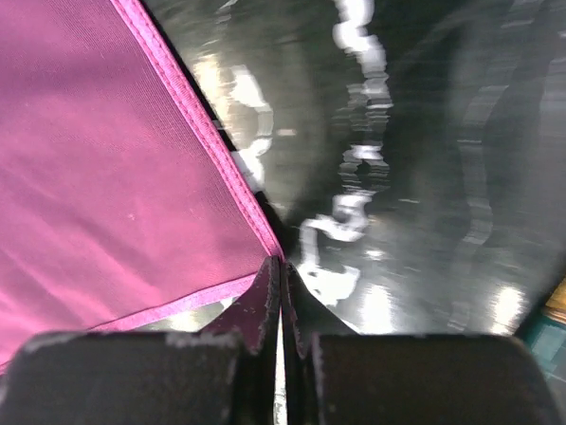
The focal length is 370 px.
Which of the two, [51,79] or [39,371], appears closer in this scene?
[39,371]

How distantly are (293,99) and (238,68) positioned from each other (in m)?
0.020

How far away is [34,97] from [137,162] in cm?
4.3

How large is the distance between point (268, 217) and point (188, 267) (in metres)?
0.047

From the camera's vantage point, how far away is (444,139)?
0.120 m

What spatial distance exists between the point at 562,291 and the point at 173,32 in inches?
6.63

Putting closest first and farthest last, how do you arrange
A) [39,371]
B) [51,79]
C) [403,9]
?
[39,371] < [403,9] < [51,79]

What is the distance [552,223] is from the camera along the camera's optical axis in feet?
0.418

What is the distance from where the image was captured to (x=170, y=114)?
0.430 feet

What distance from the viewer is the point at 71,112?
0.137 meters

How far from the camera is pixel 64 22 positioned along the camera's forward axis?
12.2 centimetres

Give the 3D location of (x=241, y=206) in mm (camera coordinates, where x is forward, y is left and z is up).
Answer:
(145, 16, 2)

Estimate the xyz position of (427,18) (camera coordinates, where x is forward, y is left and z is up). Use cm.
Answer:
(10.5, -4.1, 5.5)

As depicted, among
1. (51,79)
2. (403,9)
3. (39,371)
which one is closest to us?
(39,371)

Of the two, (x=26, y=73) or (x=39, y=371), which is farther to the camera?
(x=26, y=73)

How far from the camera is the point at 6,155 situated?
0.151 m

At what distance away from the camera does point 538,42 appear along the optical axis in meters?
0.103

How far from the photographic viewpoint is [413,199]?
5.21 inches

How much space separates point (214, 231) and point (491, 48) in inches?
4.46

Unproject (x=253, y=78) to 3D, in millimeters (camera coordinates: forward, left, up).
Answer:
(121, 10, 43)

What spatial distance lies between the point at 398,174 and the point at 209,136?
0.223 ft

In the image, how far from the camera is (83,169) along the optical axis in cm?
14.8

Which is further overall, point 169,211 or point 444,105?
point 169,211
